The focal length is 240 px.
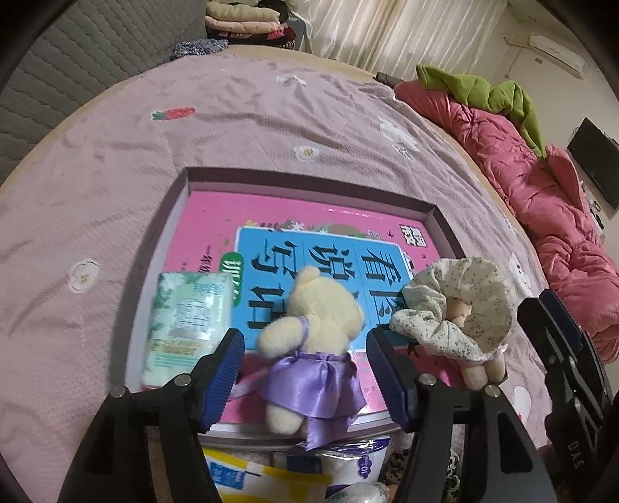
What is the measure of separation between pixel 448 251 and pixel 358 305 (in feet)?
0.533

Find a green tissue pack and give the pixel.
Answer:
[189,321]

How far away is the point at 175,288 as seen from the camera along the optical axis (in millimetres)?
132

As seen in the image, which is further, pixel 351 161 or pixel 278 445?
pixel 351 161

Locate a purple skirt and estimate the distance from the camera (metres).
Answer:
(315, 383), 0.107 metres

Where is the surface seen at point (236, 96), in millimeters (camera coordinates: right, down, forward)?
(-133, -329, 347)

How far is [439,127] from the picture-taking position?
69.5 centimetres

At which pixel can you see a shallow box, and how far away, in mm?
(185,181), 206 mm

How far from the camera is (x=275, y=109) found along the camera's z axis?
0.344m

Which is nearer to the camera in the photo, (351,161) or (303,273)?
(303,273)

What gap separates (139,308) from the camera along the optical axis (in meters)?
0.134

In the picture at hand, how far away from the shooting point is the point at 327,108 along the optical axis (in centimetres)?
40.0

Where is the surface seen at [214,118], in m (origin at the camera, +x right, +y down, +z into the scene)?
(-0.144, -0.237, 0.296)

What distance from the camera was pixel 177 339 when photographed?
4.53 inches

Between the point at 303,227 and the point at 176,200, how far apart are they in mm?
126

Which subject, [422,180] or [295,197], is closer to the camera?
[295,197]

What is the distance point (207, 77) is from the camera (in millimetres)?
384

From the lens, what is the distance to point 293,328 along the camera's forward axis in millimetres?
124

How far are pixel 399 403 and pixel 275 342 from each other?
0.069 meters

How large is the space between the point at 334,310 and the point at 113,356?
140 mm
